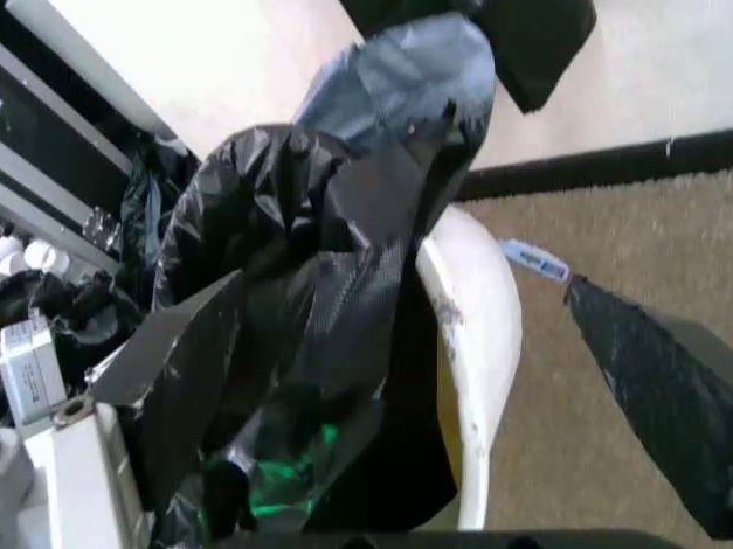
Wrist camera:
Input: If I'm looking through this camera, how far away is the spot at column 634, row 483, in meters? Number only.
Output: 0.408
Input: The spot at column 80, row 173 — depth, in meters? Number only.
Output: 0.978
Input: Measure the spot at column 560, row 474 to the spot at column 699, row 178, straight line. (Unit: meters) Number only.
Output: 0.333
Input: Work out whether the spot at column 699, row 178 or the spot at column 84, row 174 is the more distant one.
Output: spot at column 84, row 174
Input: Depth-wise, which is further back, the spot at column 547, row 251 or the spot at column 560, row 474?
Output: spot at column 547, row 251
